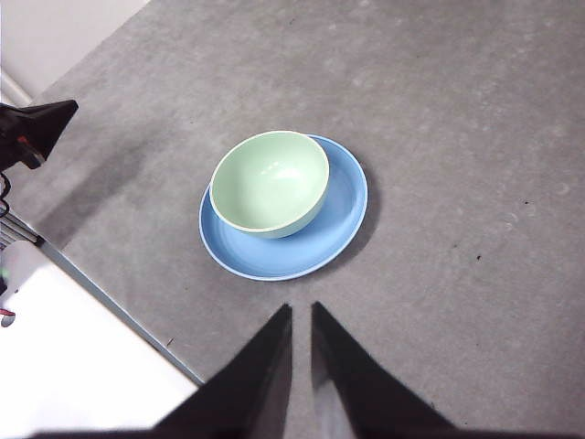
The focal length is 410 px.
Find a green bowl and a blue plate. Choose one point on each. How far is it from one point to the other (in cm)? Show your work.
Green bowl: pixel (269, 183), depth ≈ 49.6 cm
Blue plate: pixel (254, 258), depth ≈ 45.6 cm
Difference in the image plane ≈ 8.8 cm
Depth difference = 49.6 − 45.6 = 4.0 cm
Straight-line distance = √(difference in the image plane² + depth difference²) = √(8.8² + 4.0²) = 9.7 cm
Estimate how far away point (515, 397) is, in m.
0.342
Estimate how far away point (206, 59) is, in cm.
67.1
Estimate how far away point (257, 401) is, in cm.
7.4
